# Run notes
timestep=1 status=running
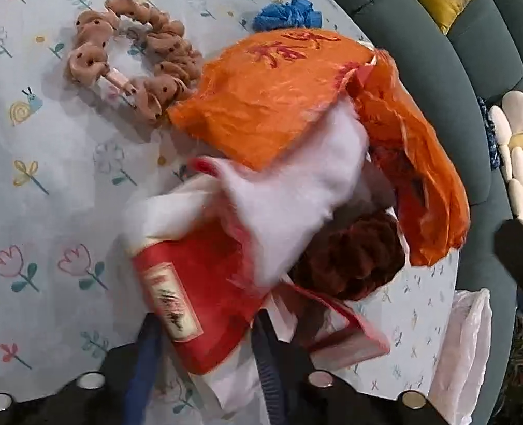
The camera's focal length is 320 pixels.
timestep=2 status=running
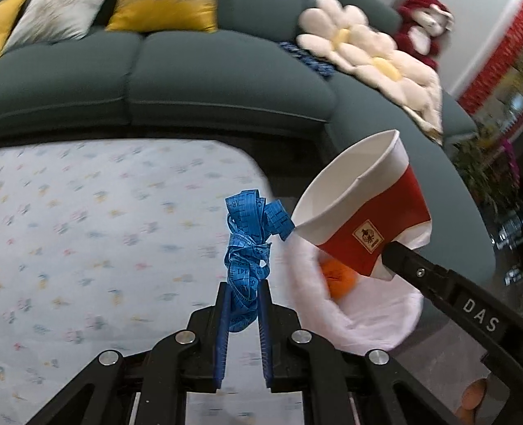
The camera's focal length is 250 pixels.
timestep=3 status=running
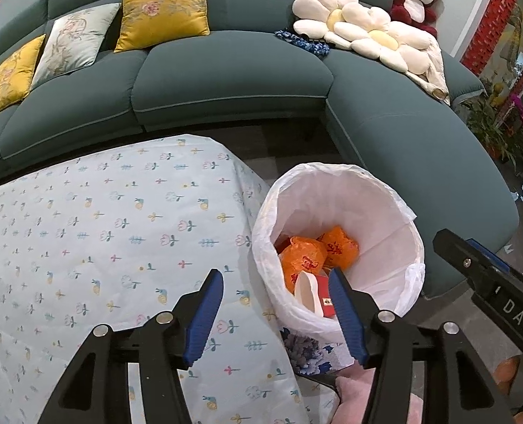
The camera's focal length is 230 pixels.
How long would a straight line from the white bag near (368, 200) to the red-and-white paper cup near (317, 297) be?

About 185 millimeters.

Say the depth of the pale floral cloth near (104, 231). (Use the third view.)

About 276 millimeters.

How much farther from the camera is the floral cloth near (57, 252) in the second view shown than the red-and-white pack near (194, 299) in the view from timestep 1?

127 millimeters.

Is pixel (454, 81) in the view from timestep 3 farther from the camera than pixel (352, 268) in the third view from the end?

Yes.

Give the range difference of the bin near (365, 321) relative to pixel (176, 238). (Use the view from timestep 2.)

About 114 millimeters.

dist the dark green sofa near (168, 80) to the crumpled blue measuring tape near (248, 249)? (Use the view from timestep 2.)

About 686 millimeters.

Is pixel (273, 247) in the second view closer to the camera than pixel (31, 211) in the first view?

No.

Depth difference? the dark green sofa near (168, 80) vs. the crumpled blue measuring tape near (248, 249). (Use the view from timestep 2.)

About 495 millimeters.

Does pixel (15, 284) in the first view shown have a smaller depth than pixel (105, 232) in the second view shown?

Yes.

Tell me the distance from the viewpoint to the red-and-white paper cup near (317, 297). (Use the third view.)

About 346 millimeters.

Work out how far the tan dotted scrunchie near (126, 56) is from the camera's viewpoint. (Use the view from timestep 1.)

About 153 millimeters.

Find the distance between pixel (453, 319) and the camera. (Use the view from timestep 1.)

About 372 millimeters.

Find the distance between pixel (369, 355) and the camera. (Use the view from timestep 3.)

About 60 millimeters.

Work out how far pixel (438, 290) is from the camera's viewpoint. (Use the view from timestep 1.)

About 348 millimeters.

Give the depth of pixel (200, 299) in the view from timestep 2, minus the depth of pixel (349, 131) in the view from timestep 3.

-388 millimeters.

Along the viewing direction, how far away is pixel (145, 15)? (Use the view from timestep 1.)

About 147 millimeters.

